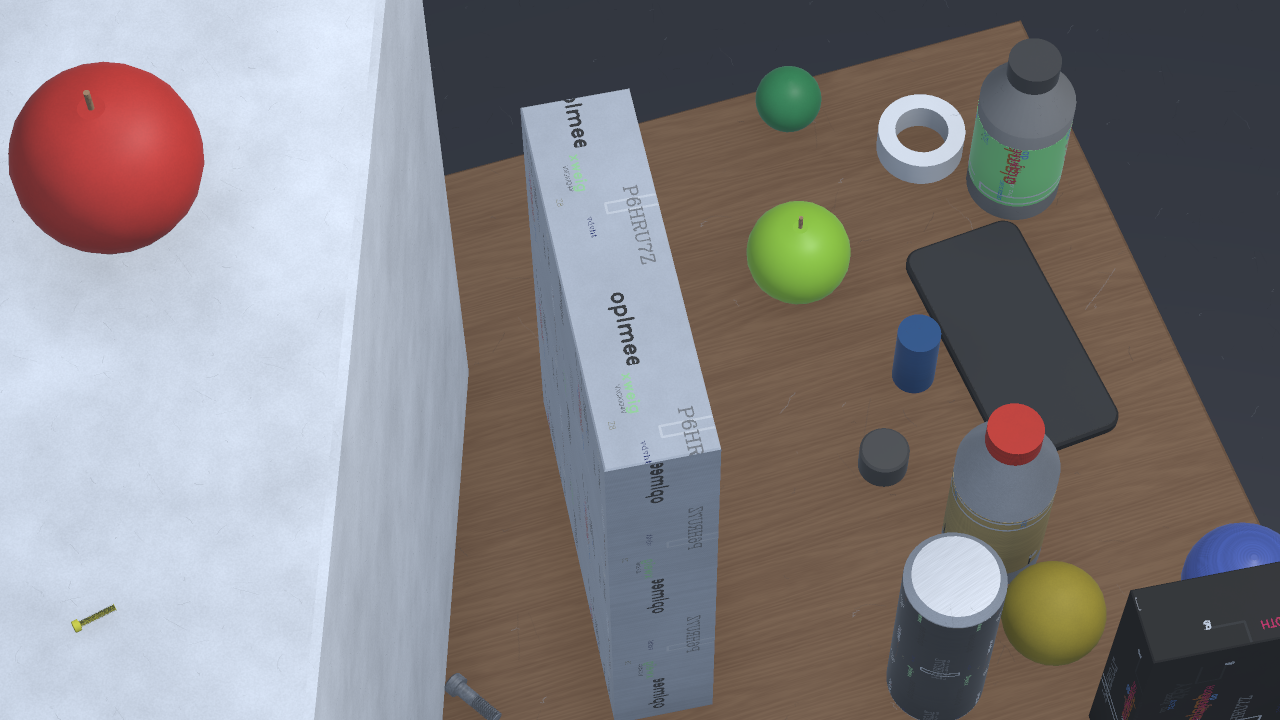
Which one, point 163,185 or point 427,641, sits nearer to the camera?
point 163,185

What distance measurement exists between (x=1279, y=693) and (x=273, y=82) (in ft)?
2.047

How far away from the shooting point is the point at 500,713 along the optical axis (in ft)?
5.053

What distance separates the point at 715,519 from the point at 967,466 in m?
0.208

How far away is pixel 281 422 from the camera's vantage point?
1.098 metres

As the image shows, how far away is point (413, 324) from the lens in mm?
1344

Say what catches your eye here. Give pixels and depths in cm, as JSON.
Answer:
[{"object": "bottle", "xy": [1021, 132], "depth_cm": 162.6}, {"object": "bolt", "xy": [91, 618], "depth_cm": 105.4}]

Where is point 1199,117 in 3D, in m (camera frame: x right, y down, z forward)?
(0.510, -0.221, 2.602)

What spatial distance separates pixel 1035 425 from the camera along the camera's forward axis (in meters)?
1.483

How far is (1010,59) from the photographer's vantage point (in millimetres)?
1608

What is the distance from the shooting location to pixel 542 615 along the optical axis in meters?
1.578

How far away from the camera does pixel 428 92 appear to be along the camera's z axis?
4.539ft

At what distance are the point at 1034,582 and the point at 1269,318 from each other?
3.409 ft

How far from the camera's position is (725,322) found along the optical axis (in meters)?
1.669

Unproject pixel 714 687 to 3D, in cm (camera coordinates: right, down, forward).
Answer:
(4.1, 17.9, 155.6)

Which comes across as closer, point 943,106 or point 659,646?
point 659,646

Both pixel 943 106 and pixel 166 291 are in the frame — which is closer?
pixel 166 291

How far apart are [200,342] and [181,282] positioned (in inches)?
1.15
